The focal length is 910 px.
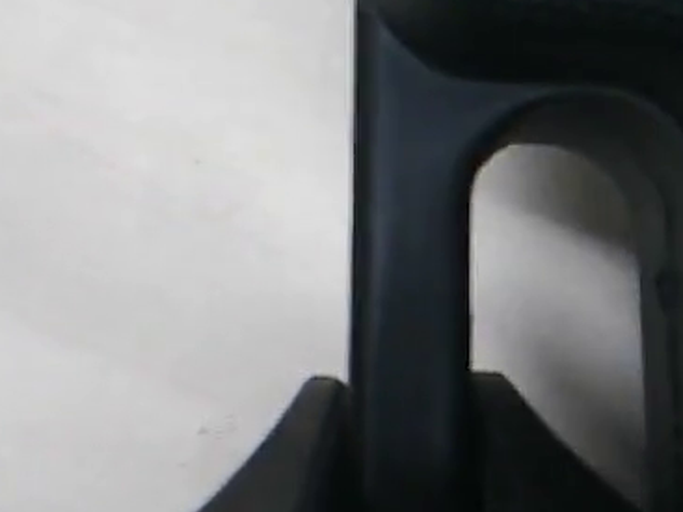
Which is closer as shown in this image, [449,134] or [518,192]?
[449,134]

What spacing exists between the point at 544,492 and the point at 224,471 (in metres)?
0.111

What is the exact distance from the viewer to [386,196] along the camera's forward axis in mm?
103

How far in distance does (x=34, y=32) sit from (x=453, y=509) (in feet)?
0.518

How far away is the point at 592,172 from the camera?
0.578 ft

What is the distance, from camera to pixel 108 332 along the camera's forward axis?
0.195 metres

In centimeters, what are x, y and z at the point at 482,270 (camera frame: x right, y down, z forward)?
(2.7, 0.3, 17.6)

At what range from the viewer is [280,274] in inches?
7.35

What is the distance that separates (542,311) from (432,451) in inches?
3.13

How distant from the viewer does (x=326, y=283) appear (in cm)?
18.4

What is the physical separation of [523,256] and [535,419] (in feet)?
0.252

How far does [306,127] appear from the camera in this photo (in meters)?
0.190

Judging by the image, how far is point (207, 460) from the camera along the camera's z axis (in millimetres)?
186

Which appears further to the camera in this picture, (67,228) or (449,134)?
(67,228)

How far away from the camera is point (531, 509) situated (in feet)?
0.268

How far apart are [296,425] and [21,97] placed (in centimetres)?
13.8

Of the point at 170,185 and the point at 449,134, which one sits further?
the point at 170,185

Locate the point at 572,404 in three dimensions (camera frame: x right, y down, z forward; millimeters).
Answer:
(43, 28, 171)

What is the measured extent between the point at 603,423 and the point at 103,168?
0.116 meters

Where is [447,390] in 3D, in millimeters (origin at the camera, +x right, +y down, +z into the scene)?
(12, 14, 100)

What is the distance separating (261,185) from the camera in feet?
0.625
